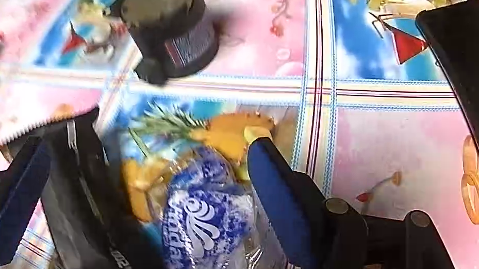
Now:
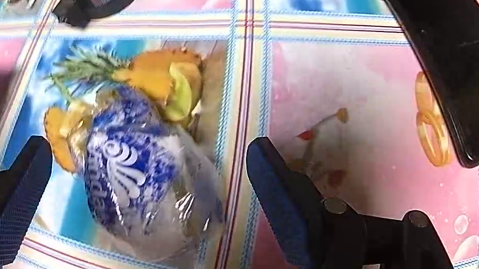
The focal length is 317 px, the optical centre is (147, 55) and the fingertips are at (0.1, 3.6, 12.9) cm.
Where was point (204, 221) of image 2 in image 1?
out of view
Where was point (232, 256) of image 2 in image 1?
out of view
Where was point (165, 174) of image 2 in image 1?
[237, 230]
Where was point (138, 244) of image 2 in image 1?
out of view
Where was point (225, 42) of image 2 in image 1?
[296, 108]
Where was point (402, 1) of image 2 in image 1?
[454, 63]
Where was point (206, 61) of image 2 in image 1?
[278, 125]
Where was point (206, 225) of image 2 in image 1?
out of view
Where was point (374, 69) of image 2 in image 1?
[427, 135]
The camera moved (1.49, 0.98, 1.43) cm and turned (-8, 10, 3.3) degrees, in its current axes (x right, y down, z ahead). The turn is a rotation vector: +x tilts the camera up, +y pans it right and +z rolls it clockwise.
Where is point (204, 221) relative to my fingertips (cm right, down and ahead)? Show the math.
Match in image 1: out of view, so can't triangulate
Depth by eye ≈ 11.2 cm
Right of the camera ≈ 2.3 cm
Down from the camera ≈ 6.6 cm
Offset = (right, down, depth) - fingertips = (2.3, 6.6, 11.2) - (0.1, 3.6, 12.9) = (2.2, 3.0, -1.7) cm
Between the fingers? no
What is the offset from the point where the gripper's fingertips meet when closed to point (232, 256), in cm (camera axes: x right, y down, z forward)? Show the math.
Match in image 1: out of view, so can't triangulate
Depth by eye ≈ 11.5 cm
Right of the camera ≈ 3.7 cm
Down from the camera ≈ 8.8 cm
Offset = (right, down, depth) - fingertips = (3.7, 8.8, 11.5) - (0.1, 3.6, 12.9) = (3.6, 5.2, -1.4) cm
Between the fingers? no
